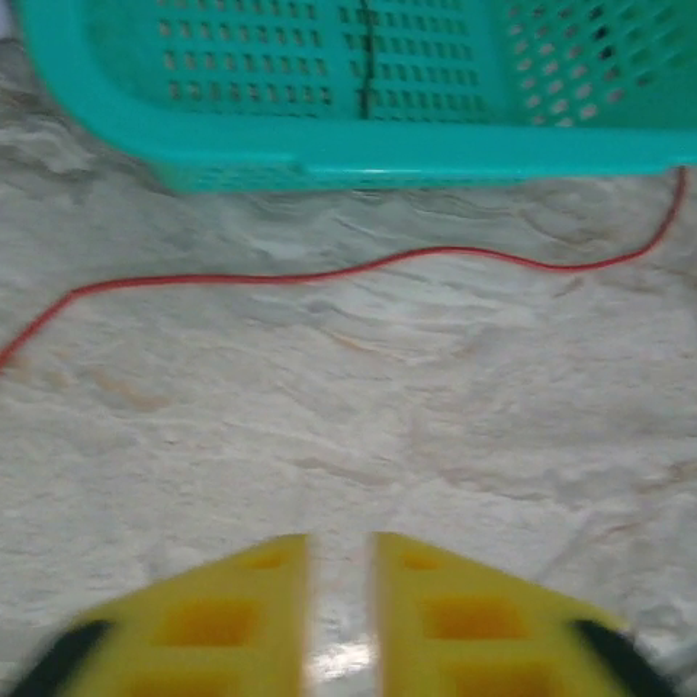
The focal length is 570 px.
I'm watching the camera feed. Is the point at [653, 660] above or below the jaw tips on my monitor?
Below
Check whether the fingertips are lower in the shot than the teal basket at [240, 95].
Yes
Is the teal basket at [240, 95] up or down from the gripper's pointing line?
Up
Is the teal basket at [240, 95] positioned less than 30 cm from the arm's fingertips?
Yes
